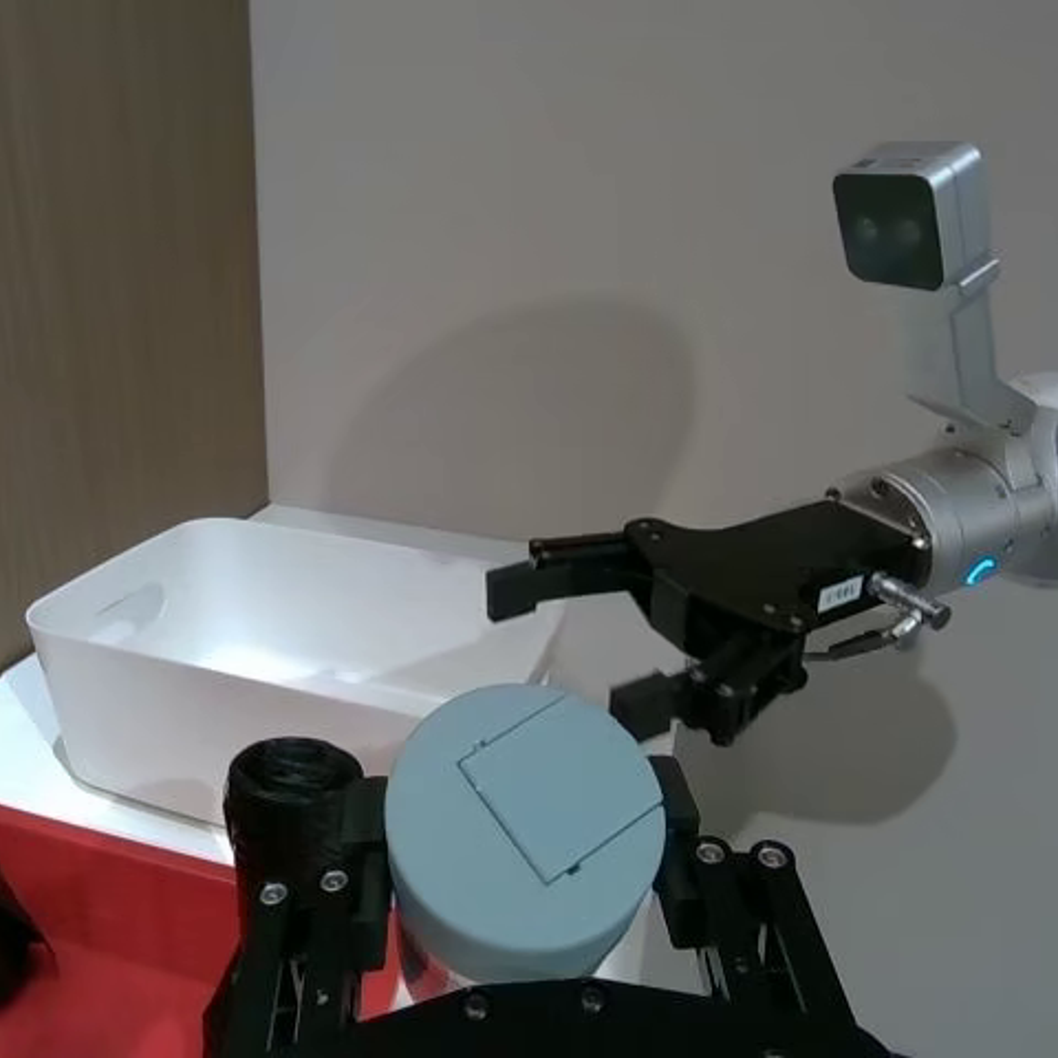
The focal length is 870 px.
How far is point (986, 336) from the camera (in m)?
0.309
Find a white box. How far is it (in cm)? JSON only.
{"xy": [234, 633], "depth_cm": 67.2}
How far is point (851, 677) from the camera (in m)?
0.891
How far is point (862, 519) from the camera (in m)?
0.338
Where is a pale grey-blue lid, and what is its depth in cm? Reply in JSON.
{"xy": [527, 825], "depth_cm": 15.1}
